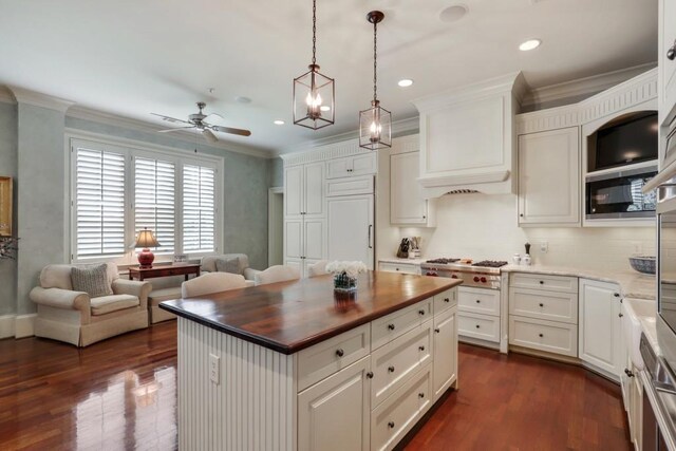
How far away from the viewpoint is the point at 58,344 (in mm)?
3889

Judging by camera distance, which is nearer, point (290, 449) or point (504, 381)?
point (290, 449)

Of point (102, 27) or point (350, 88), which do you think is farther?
point (350, 88)

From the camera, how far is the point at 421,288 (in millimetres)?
2379

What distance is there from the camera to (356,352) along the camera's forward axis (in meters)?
1.65

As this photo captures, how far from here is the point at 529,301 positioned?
11.3 feet

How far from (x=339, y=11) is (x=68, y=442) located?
343cm

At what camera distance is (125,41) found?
2.88m

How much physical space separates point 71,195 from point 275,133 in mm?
3030

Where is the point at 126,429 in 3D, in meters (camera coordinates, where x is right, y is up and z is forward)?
(-1.43, -1.38, 2.27)

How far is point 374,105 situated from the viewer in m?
2.49

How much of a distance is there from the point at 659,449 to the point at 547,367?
2.31 m

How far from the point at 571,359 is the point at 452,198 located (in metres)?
2.21

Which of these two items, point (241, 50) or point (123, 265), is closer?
point (241, 50)

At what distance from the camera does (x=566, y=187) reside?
341cm

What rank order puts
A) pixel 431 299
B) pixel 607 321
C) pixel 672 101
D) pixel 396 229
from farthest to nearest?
pixel 396 229
pixel 607 321
pixel 431 299
pixel 672 101

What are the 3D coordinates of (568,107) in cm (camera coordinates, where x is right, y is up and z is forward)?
(234, 120, 340)

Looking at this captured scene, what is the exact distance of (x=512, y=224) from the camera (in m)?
4.02

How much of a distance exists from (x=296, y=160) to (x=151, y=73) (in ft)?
8.10

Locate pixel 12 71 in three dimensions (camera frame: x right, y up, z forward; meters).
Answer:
(-3.40, 1.61, 3.49)

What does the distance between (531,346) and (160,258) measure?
525 cm

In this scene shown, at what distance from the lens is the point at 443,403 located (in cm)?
257

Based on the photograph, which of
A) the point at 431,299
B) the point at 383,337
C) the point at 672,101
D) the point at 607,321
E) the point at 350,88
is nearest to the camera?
the point at 672,101
